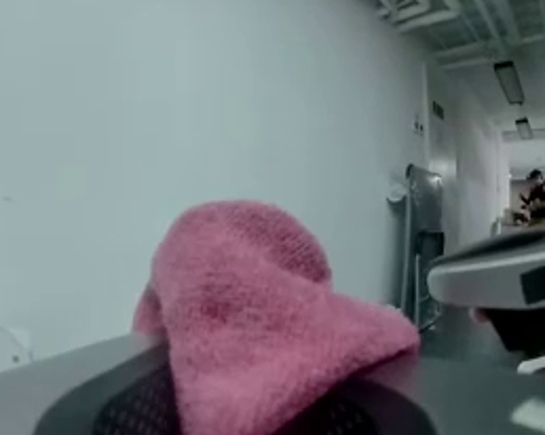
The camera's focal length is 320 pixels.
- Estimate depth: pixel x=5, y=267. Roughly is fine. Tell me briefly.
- Roughly 2 feet from the viewpoint.
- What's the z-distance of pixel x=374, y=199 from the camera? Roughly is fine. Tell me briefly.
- About 6 feet from the camera.
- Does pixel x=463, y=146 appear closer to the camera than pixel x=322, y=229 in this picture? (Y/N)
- N.
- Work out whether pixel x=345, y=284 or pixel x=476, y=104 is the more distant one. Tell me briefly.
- Pixel x=476, y=104, I'd say.
